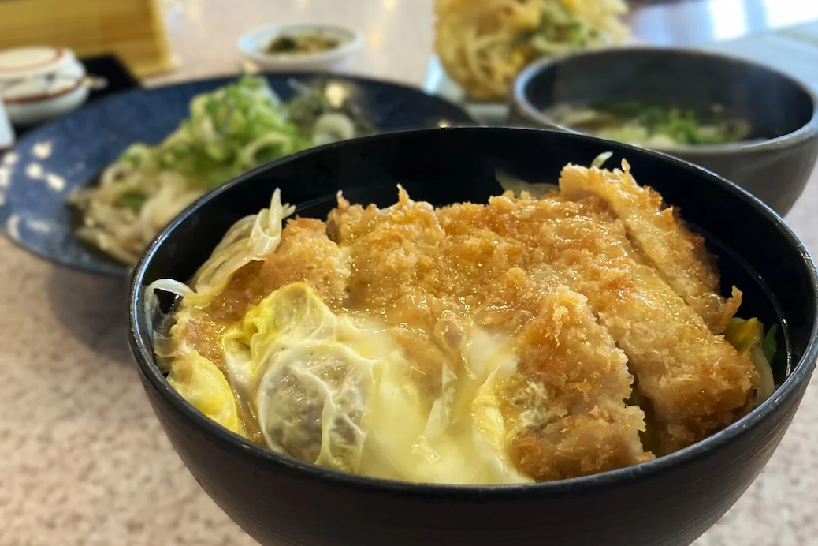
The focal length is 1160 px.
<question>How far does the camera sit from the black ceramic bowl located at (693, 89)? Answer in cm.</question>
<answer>I'd say 49.0 cm.</answer>
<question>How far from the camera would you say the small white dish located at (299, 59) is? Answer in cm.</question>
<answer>It's 71.1 cm away.</answer>
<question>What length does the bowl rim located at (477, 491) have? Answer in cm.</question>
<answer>I'd put the bowl rim located at (477, 491) at 14.6 cm.</answer>
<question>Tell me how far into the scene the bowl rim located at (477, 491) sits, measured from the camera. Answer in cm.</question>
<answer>Depth: 23.9 cm.</answer>
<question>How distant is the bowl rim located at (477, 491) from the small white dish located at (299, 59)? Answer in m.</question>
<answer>Straight line: 0.520 m.</answer>
